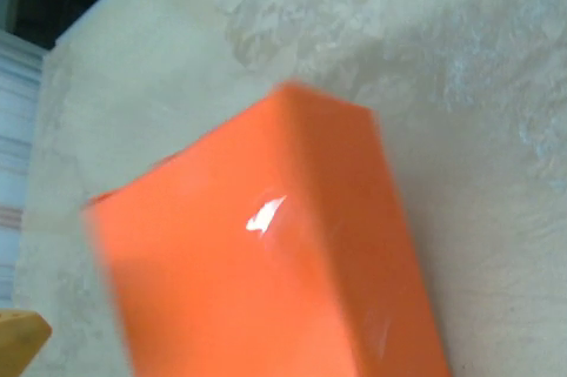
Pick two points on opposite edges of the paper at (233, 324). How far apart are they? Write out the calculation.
True size ≈ 15.2 cm
Endpoints: (130, 355), (420, 270)
Size in the image = √((420 − 130)² + (355 − 270)²) = 302 px
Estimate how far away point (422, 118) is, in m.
0.25
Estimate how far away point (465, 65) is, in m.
0.24
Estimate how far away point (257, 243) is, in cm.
17.7
